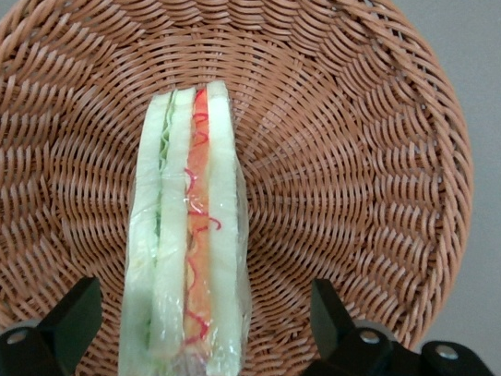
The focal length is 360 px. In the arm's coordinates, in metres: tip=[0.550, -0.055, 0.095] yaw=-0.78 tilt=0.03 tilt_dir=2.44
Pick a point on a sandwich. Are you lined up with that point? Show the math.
Sandwich: pixel (187, 248)
Where the gripper would land: (208, 283)
Error right in the picture ≈ -0.007 m
Error up in the picture ≈ 0.020 m
Picture right, in the arm's axes = (cos(yaw), sin(yaw)) = (cos(-0.78), sin(-0.78)) = (0.711, -0.703)
Picture up, in the arm's axes = (-sin(yaw), cos(yaw)) = (0.703, 0.711)
Move = error right × picture right + error up × picture up = -0.007 × (0.711, -0.703) + 0.020 × (0.703, 0.711) = (0.009, 0.019) m
Target = tip + move = (0.550, -0.055) + (0.009, 0.019) = (0.559, -0.036) m
Distance to move = √(0.009² + 0.019²) = 0.021 m
Lined up (within 0.02 m)? 0.021 ≥ 0.02, so no
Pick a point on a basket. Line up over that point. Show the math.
Basket: pixel (352, 127)
Where the gripper would land: (208, 283)
Error right in the picture ≈ 0.087 m
Error up in the picture ≈ 0.065 m
Picture right, in the arm's axes = (cos(yaw), sin(yaw)) = (cos(-0.78), sin(-0.78)) = (0.711, -0.703)
Picture up, in the arm's axes = (-sin(yaw), cos(yaw)) = (0.703, 0.711)
Move = error right × picture right + error up × picture up = 0.087 × (0.711, -0.703) + 0.065 × (0.703, 0.711) = (0.108, -0.015) m
Target = tip + move = (0.550, -0.055) + (0.108, -0.015) = (0.658, -0.070) m
Distance to move = √(0.108² + (-0.015)²) = 0.109 m
Lined up before the move (within 0.02 m)? 0.109 ≥ 0.02, so no
